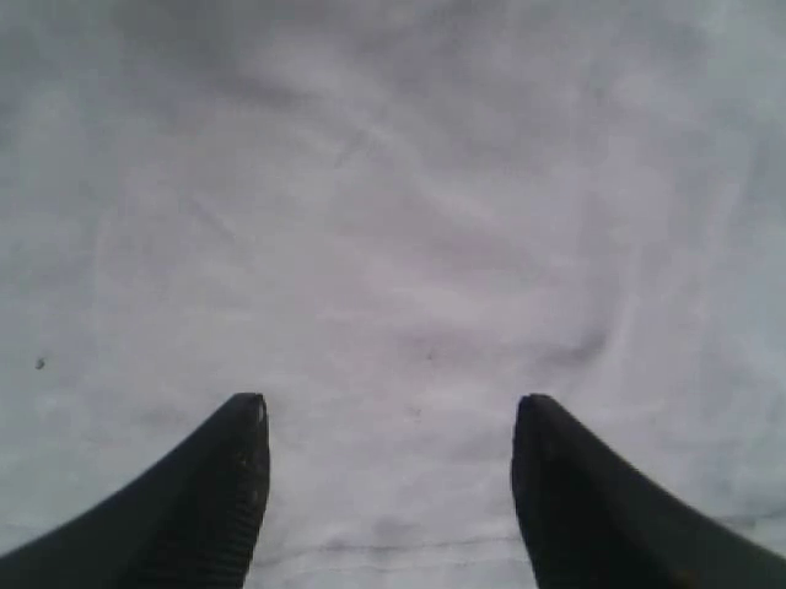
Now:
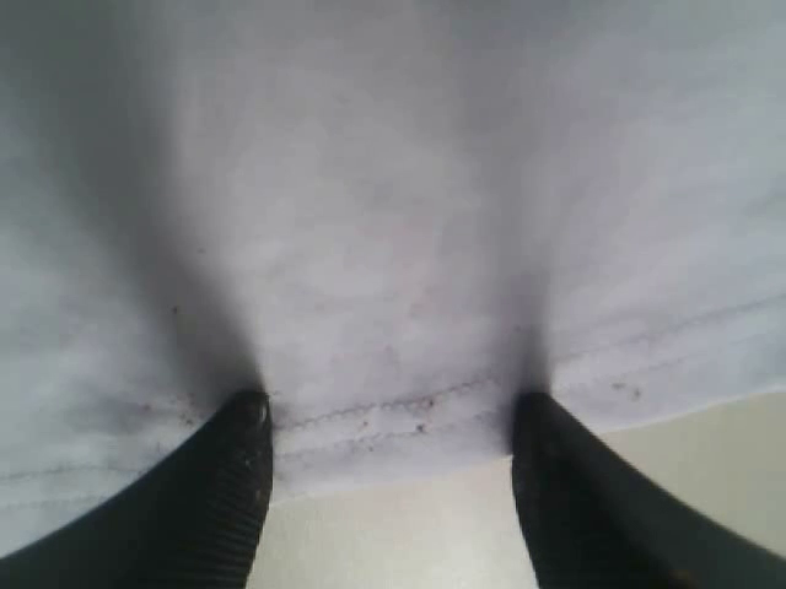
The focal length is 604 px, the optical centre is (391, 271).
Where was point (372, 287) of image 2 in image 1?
[719, 439]
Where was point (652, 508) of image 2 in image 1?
on the gripper
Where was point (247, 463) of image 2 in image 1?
on the gripper
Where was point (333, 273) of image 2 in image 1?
[694, 428]
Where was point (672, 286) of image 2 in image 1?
out of view
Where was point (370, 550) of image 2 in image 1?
out of view
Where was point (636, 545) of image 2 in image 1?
on the gripper
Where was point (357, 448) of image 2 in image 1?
hidden
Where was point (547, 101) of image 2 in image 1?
out of view
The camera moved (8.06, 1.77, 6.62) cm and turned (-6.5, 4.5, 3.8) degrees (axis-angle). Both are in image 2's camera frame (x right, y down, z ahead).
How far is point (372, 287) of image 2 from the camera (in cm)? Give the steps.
Same point in image 1: (719, 439)
Lens distortion: small
Corrected for the turn = (719, 439) rotated by (6.5, -4.5, -3.8) degrees = (661, 343)
Shift in x = 661 - 372 = 289 px
Pixels from centre = 661 - 391 = 270 px
Depth = (focal length × move right - pixels from centre × move ahead) / shift = (604 × 8.06 - 270 × 6.62) / 289 = (4868.24 - 1787.4) / 289 = 3080.84 / 289 = 10.7 cm
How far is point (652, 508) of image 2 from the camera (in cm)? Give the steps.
Same point in image 1: it moves with the camera, so can't triangulate
Estimated depth ≈ 7.8 cm
